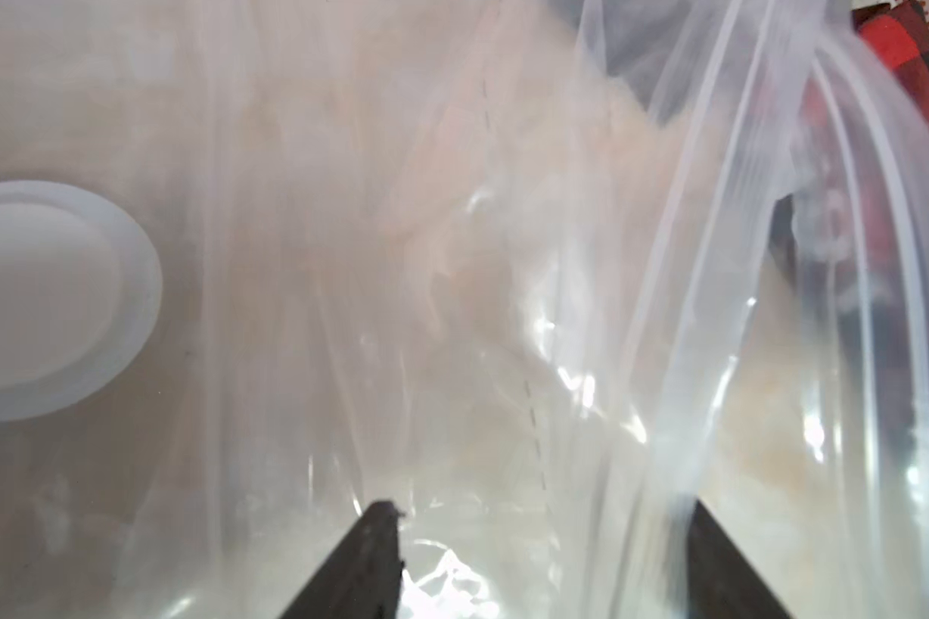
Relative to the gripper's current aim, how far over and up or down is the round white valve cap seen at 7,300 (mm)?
left 134; up 15
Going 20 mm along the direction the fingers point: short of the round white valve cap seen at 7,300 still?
Yes.
